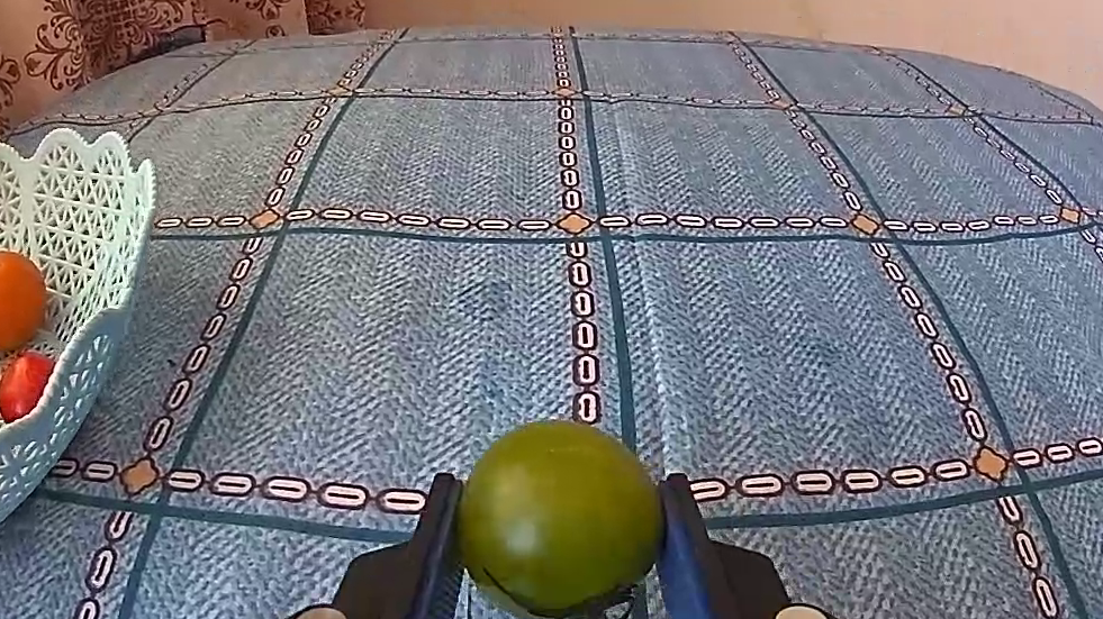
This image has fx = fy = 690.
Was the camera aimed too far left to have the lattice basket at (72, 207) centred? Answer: no
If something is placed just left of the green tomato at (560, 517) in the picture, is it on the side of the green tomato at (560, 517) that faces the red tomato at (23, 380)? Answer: yes
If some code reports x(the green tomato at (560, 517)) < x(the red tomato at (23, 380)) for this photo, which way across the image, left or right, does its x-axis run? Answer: left
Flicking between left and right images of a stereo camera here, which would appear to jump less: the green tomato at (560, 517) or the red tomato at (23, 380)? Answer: the red tomato
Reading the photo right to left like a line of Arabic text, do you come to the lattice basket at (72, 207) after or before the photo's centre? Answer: after
